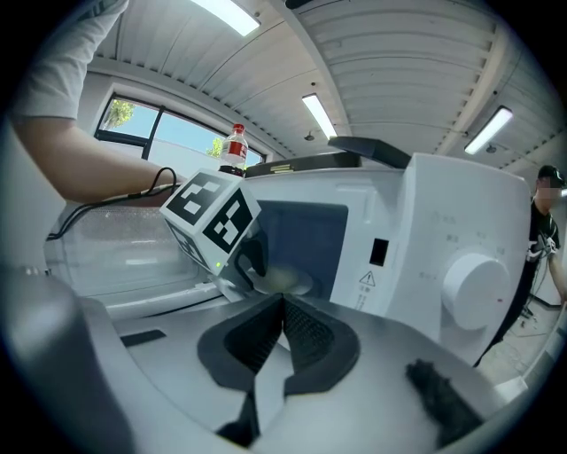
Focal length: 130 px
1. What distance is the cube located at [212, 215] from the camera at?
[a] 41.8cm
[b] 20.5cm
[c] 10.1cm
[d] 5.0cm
c
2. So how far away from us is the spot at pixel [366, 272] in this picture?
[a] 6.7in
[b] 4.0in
b
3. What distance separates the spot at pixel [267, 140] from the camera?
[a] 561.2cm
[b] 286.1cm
b
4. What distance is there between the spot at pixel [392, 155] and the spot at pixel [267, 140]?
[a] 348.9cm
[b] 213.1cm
a
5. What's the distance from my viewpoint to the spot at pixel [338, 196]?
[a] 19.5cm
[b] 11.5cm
b
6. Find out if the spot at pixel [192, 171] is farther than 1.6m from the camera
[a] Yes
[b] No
a
